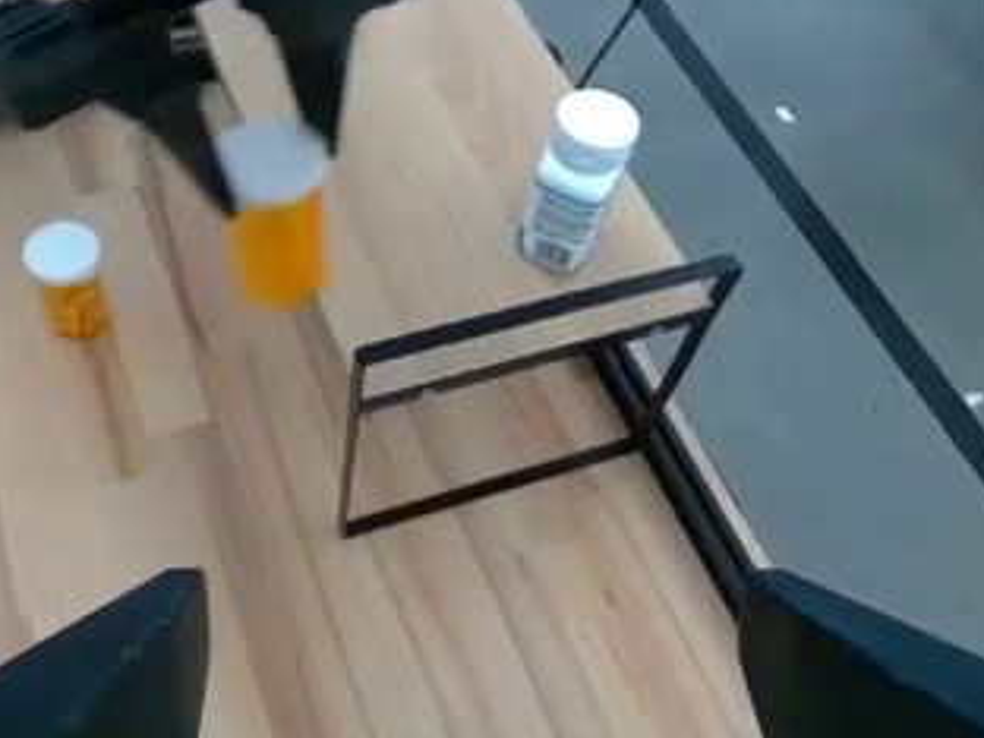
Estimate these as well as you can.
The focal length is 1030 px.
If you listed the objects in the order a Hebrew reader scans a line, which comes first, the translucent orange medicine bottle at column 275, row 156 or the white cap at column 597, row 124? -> the white cap
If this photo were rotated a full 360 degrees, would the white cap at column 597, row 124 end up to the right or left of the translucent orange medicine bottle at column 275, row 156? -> right
